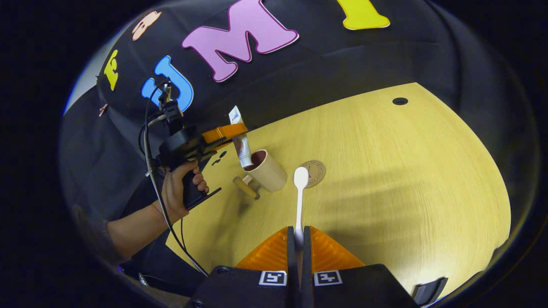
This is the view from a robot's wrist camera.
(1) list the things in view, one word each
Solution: mug, table, letters, hand, grippers, cable, cloth, disc
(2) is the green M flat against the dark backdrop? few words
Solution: The M is purple, not green.
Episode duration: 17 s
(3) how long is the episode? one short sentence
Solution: The episode is 17 seconds long.
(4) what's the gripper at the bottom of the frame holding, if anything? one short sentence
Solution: It's holding a thin white stick-like object with a rounded oval end.
(5) At what distance from the camera does the coaster at pixel (315, 172) appear? A rough figure will do. Answer in a sentence.
Solution: I'd estimate 373 millimeters.
